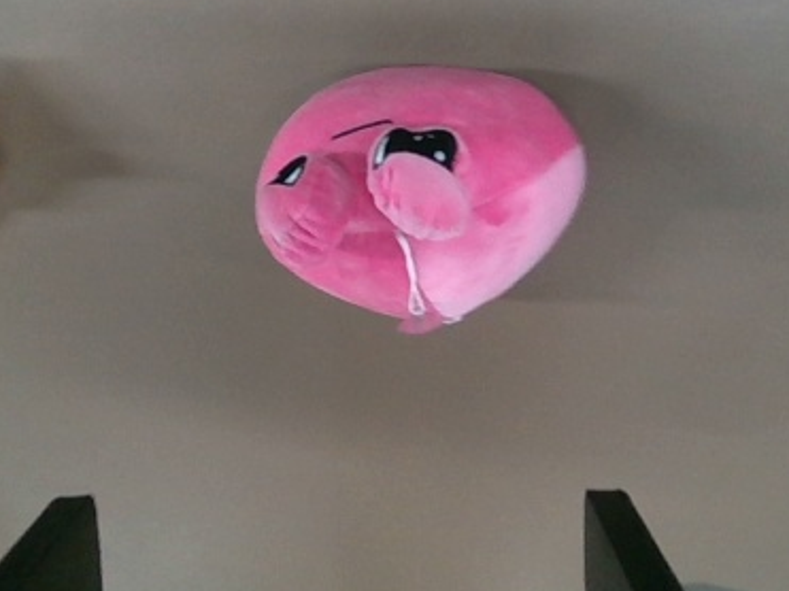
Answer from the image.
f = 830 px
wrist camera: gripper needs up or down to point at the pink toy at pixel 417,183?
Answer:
Up.
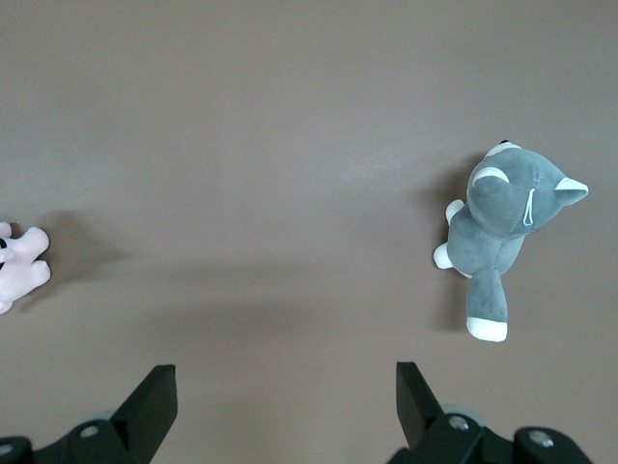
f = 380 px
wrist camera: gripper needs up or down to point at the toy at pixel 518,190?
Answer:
Up.
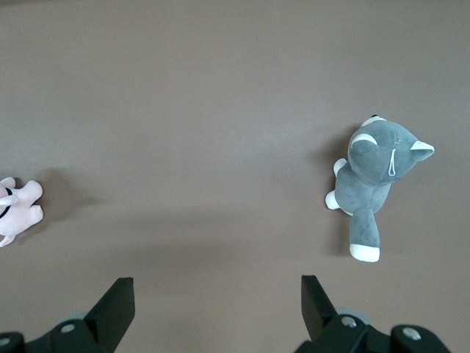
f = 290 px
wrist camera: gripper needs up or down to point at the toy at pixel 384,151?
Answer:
Up.
